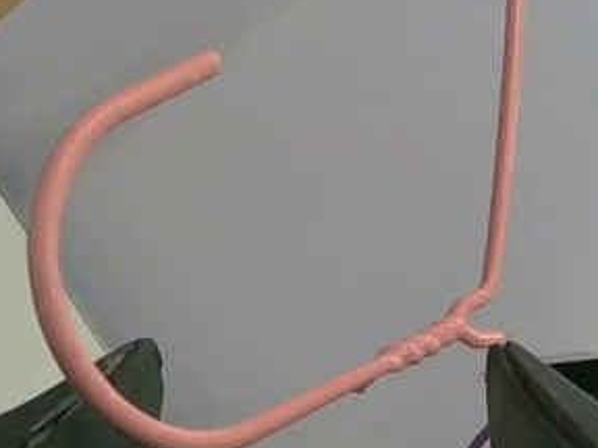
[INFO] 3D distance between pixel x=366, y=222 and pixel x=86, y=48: 0.327m
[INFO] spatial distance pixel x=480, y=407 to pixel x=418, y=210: 0.185m
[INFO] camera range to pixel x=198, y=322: 0.779m
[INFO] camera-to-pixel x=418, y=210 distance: 0.735m
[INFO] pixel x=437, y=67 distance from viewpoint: 0.737m
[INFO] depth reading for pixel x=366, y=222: 0.746m
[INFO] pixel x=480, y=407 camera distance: 0.715m
